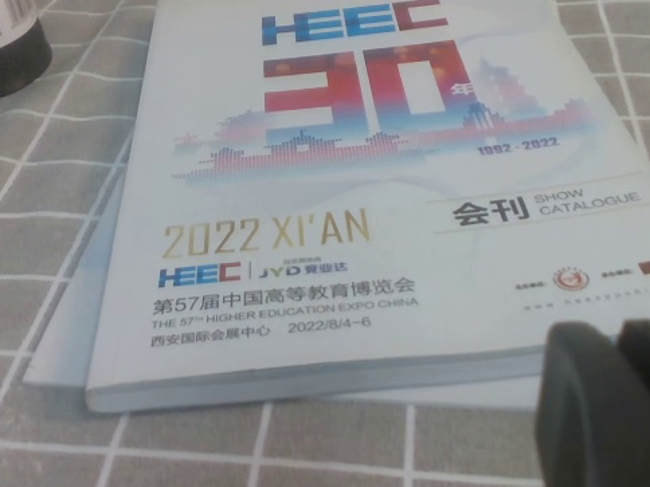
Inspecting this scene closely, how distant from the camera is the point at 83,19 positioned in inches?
19.90

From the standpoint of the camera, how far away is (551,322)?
0.896 ft

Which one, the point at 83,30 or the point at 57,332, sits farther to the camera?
the point at 83,30

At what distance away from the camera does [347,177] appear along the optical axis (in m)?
0.339

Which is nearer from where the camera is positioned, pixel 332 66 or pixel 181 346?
pixel 181 346

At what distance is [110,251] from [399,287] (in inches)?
4.48

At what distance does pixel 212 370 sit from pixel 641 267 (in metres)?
0.151

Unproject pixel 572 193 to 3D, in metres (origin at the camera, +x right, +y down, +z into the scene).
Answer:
(0.096, -0.019, 0.319)

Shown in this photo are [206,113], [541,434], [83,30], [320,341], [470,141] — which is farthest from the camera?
[83,30]

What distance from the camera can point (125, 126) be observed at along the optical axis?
16.18 inches

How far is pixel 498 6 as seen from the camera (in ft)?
1.453

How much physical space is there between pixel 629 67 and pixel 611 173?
0.410 ft

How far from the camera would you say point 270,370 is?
10.51 inches

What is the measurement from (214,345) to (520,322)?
103mm

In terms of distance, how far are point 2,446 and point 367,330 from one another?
12.9 centimetres

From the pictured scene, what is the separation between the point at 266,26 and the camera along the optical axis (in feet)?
1.459

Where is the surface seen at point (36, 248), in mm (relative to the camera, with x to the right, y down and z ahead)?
(-123, 2, 345)

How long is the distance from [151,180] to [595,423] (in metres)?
0.285

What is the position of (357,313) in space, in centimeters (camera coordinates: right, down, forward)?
(1.1, 2.4, 28.2)

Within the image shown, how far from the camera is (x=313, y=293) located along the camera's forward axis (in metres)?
0.290

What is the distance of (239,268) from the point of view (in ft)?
0.992

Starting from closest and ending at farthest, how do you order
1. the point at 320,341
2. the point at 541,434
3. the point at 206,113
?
the point at 541,434, the point at 320,341, the point at 206,113
